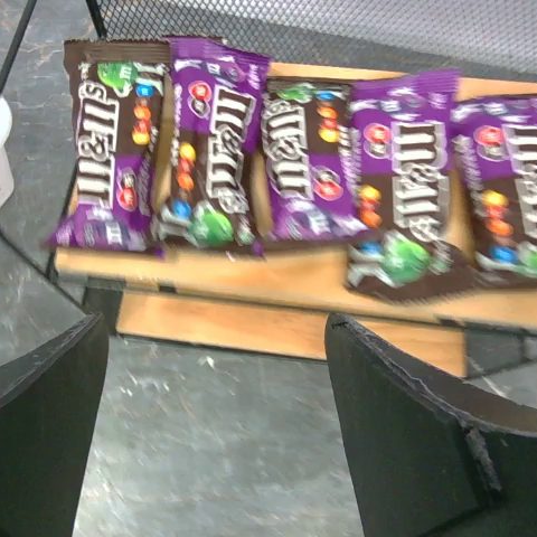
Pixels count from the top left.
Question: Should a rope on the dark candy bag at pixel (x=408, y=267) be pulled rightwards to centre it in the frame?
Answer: No

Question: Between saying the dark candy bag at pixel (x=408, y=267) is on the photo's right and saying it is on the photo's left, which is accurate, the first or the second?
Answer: The first

